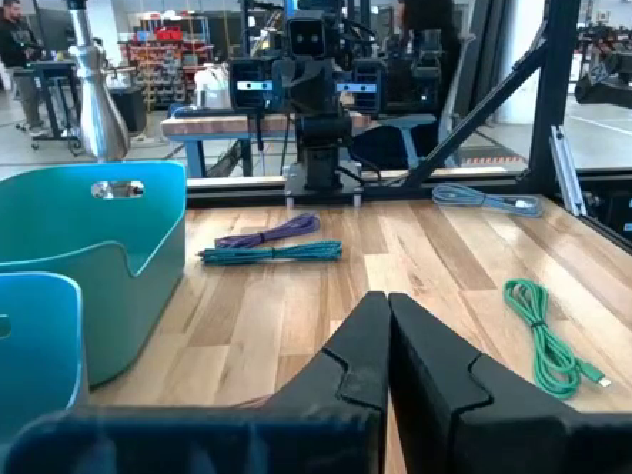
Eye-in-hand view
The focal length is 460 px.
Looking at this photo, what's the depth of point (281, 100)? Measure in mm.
The camera sees point (281, 100) at a depth of 581 mm.

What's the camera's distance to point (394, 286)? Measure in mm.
The distance from the camera to point (394, 286) is 501 mm.

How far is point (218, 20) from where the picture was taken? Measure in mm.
Point (218, 20) sits 4690 mm from the camera.

